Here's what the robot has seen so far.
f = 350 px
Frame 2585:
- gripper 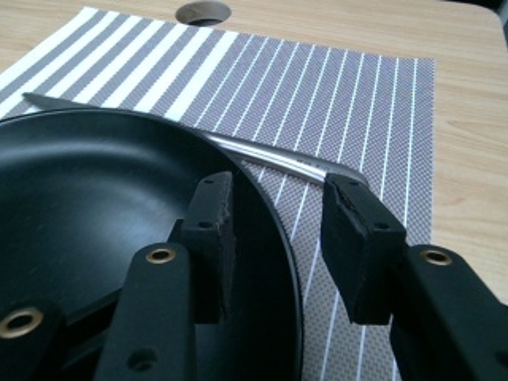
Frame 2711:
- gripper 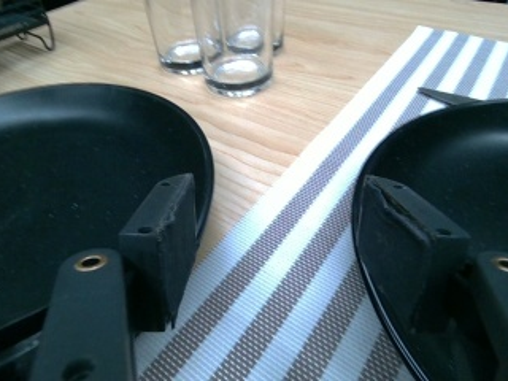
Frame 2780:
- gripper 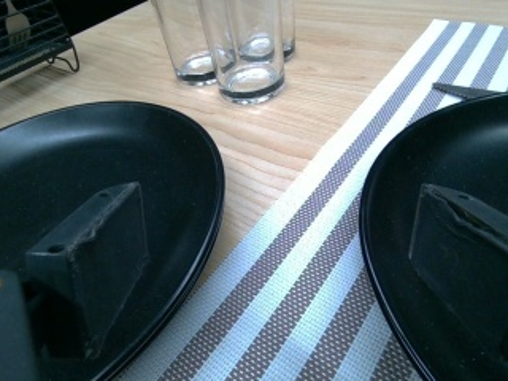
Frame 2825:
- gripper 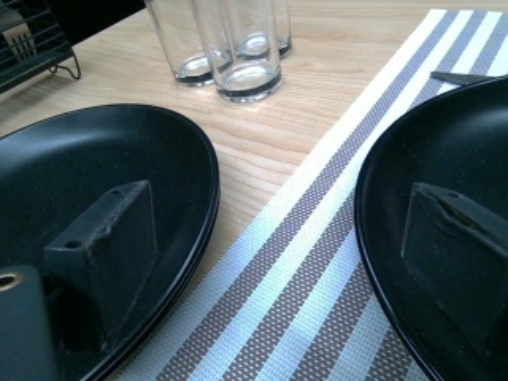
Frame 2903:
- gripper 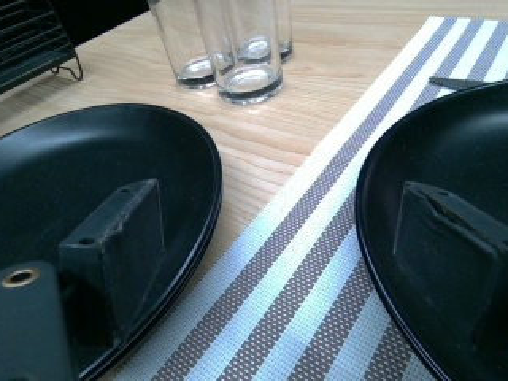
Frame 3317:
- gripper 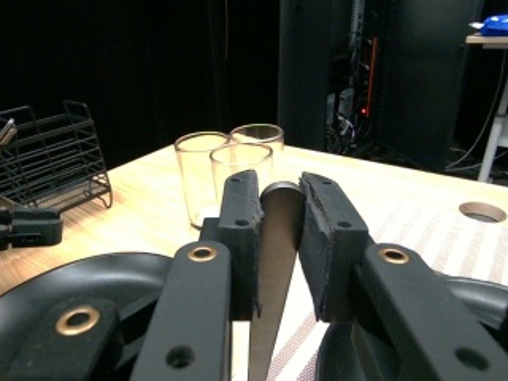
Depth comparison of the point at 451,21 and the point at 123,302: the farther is the point at 451,21.
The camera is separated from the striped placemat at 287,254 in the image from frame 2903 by 170mm.
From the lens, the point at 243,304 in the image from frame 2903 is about 155mm away.
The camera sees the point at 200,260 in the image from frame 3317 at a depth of 69mm.
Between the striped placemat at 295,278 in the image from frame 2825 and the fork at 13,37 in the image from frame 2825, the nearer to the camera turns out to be the striped placemat.
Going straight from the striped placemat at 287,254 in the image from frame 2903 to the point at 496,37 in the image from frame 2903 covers 279mm.
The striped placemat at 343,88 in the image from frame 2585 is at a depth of 238mm.
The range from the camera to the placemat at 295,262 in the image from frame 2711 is 164mm.
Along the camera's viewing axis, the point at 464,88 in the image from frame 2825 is 192mm out.
